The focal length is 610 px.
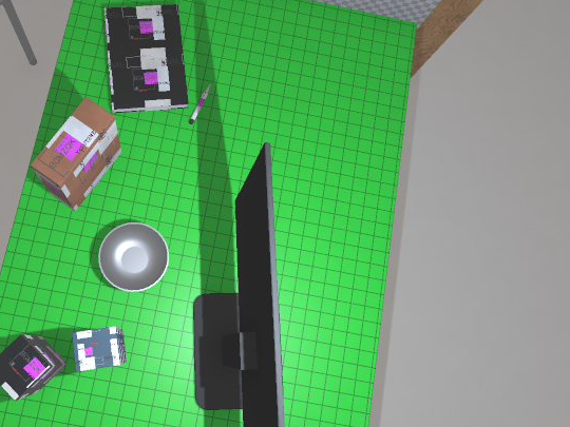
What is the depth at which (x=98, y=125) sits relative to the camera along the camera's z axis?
1.029 metres

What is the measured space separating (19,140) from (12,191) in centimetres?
18.9

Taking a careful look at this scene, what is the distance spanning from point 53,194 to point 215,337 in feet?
1.393

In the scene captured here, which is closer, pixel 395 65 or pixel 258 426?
pixel 258 426

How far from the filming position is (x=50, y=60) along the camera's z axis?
2202 millimetres

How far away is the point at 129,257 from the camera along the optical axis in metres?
1.189

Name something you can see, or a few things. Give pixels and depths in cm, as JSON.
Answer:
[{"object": "box", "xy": [25, 366], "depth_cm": 94.2}, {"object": "book", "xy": [146, 58], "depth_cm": 126.6}, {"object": "bowl", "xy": [133, 256], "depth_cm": 119.1}]

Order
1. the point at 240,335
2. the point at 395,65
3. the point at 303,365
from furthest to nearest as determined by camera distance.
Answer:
1. the point at 395,65
2. the point at 303,365
3. the point at 240,335

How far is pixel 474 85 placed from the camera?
2.520m

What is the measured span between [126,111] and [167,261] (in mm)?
338

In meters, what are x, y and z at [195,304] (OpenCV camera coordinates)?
(-0.174, 0.178, 1.190)

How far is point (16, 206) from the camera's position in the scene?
81.40 inches

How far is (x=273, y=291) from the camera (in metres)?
0.807

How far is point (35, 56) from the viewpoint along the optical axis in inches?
86.40

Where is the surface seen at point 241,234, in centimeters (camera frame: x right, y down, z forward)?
(-7.9, 3.8, 109.8)

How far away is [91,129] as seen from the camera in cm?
102.5

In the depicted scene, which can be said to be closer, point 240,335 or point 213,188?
point 240,335

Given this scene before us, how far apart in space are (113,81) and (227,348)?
1.942 ft
